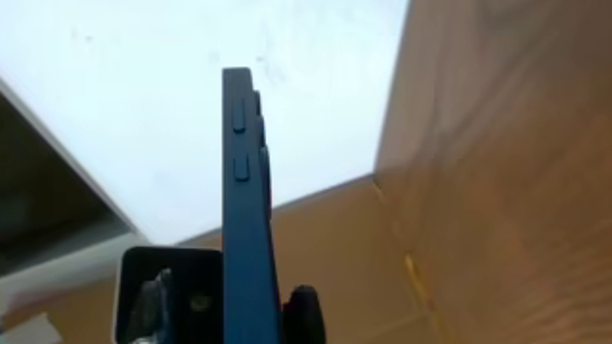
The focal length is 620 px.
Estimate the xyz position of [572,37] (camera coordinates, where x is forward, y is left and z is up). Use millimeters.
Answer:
(364, -148, 75)

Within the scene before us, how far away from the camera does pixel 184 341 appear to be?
214 mm

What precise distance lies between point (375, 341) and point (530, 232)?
418 millimetres

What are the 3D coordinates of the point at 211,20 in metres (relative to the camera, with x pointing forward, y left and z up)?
(0.483, 0.075, 0.118)

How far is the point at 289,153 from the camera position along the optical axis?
76.0 centimetres

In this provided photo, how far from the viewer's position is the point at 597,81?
1.172ft

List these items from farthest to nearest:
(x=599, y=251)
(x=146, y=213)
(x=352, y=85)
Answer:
(x=146, y=213), (x=352, y=85), (x=599, y=251)

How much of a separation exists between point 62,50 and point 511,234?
0.39m

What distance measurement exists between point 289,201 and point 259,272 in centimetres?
82.3

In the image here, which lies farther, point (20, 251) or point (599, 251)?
point (20, 251)

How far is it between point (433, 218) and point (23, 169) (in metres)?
0.54

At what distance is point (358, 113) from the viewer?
0.73 meters

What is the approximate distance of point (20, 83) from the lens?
47.7cm

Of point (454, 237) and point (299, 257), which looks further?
point (299, 257)

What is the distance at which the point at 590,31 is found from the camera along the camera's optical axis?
1.144ft

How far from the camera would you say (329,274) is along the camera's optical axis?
0.90m

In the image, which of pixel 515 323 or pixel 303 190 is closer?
pixel 515 323

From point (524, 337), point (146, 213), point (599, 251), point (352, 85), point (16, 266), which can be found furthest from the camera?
point (16, 266)

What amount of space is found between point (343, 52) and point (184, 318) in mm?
418

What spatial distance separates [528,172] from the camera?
1.541 feet

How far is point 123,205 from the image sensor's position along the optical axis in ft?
2.41

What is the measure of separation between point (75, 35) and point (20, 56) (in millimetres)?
46

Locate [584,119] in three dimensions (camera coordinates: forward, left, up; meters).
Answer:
(0.382, -0.162, 0.030)
